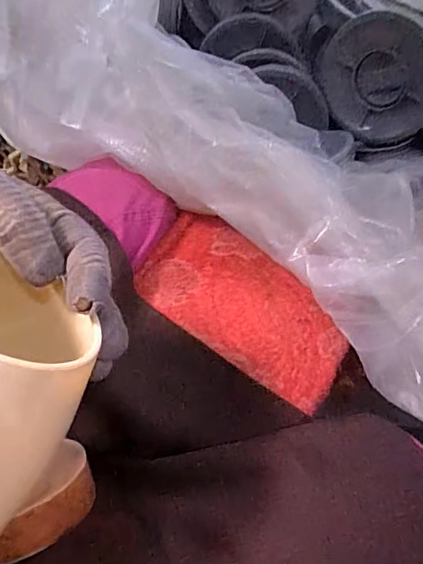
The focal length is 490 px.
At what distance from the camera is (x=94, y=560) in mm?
295

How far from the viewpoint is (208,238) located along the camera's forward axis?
440 millimetres

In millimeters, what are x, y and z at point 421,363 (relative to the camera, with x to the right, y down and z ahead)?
(157, 61, 361)

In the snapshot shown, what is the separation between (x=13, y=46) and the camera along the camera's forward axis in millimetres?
536

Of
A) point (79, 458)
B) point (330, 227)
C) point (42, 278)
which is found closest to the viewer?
point (42, 278)

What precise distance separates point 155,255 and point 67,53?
9.39 inches

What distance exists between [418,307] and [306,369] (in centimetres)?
9.6

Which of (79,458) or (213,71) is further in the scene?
(213,71)

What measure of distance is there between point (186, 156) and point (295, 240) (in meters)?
0.107

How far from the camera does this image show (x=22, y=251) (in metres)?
0.227

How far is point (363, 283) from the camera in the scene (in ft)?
1.198

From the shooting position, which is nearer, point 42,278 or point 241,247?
point 42,278

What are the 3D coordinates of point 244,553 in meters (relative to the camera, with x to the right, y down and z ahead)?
(0.020, 0.159, 0.280)

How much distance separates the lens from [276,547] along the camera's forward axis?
28.1cm

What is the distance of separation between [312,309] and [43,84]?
14.10 inches

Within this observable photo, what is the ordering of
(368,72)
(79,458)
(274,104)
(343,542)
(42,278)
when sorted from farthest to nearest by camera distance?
(368,72)
(274,104)
(79,458)
(343,542)
(42,278)

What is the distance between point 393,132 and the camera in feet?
1.825

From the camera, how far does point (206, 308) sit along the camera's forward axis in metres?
0.412

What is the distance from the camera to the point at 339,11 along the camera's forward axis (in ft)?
1.885

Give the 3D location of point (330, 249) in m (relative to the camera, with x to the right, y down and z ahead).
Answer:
(0.092, -0.025, 0.381)

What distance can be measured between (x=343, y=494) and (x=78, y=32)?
1.574 feet

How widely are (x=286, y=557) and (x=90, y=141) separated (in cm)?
33.0

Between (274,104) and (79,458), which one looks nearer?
(79,458)
